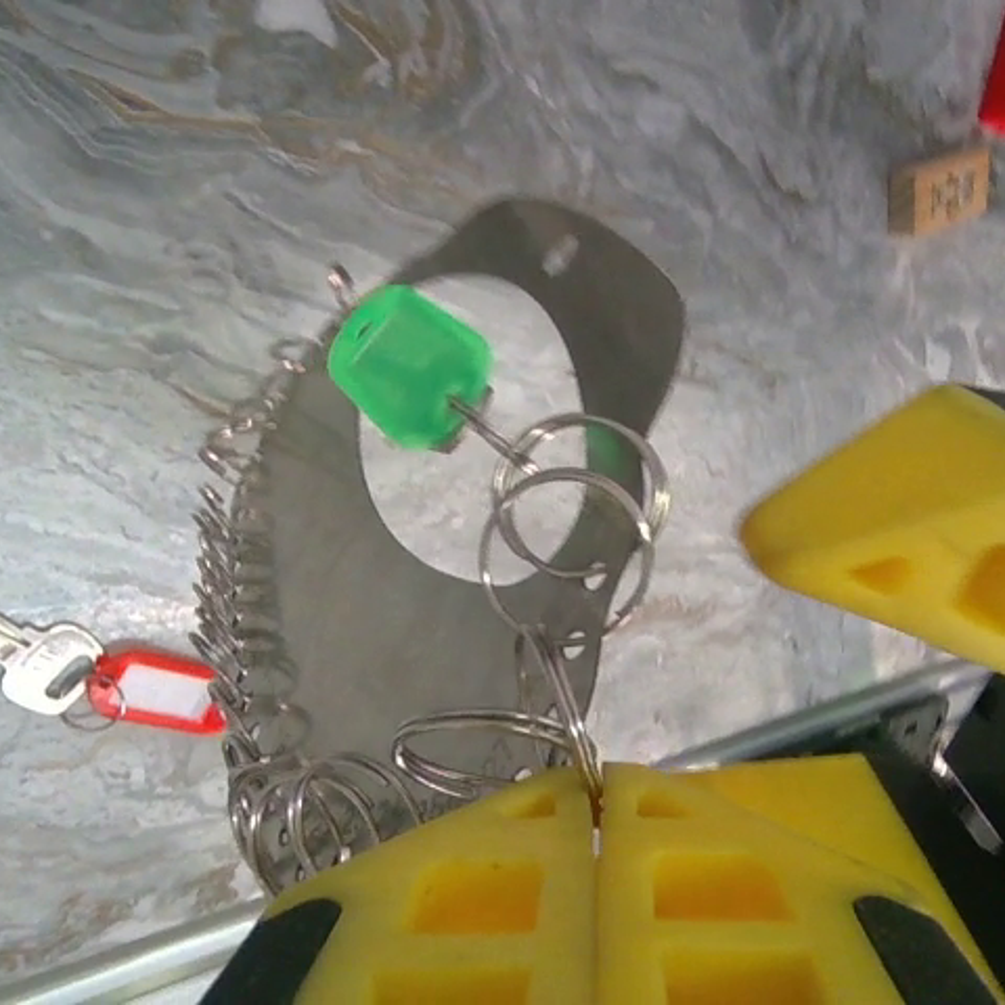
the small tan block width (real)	1.4 in
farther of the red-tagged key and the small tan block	the small tan block
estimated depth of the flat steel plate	10.9 in
